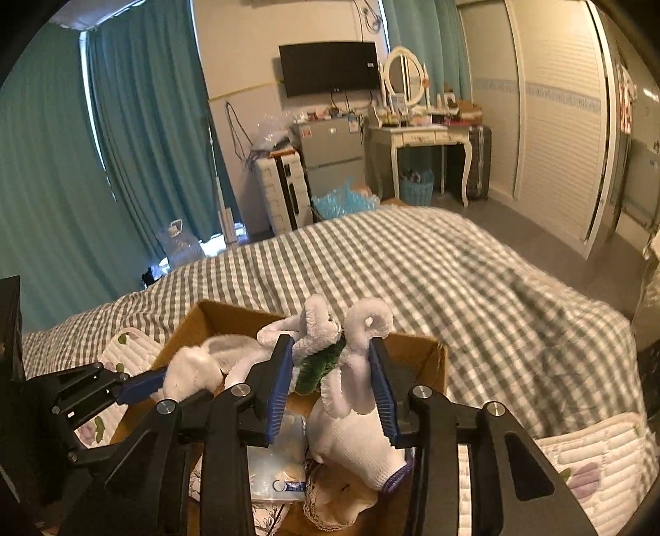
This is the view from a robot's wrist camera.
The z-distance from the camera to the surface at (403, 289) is 0.33 m.
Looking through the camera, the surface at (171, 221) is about 1.75 m away.
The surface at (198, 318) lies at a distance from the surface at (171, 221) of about 1.99 m.
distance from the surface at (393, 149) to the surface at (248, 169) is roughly 1.05 m
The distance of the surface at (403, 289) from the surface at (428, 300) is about 0.04 m.
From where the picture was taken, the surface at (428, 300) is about 0.30 m away.
